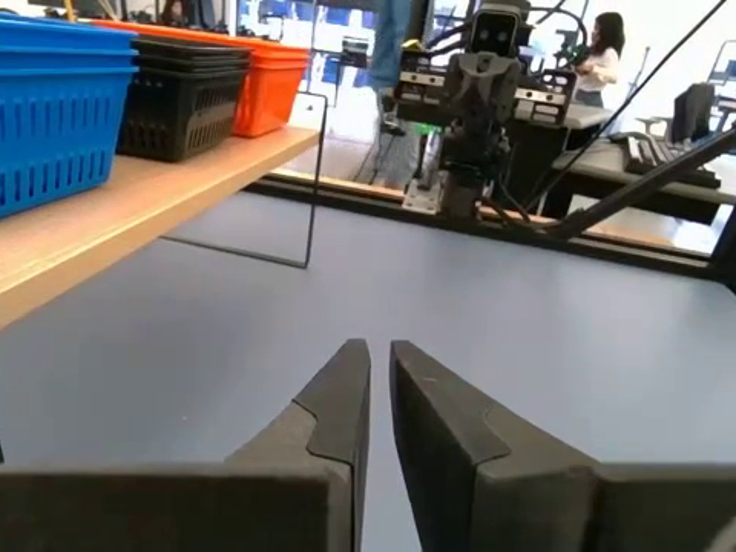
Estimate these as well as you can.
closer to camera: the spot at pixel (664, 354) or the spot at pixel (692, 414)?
It looks like the spot at pixel (692, 414) is nearer.
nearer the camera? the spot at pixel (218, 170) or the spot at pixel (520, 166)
Should be the spot at pixel (218, 170).
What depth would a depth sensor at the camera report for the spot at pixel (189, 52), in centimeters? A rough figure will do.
About 27 cm from the camera.
